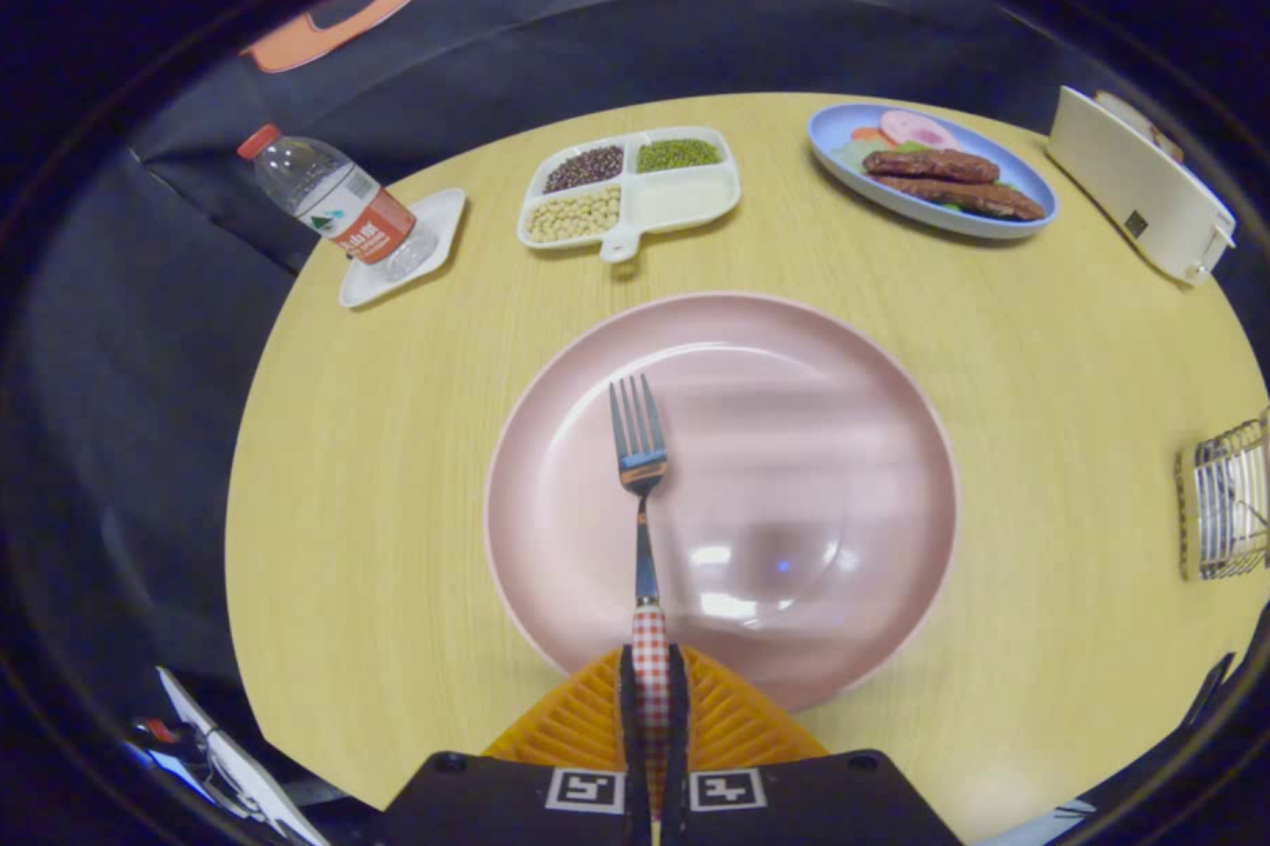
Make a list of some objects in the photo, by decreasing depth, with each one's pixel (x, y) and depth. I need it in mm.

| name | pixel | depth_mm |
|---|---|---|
| white divided tray | [695, 196] | 254 |
| pink plate | [805, 516] | 198 |
| orange object | [733, 725] | 91 |

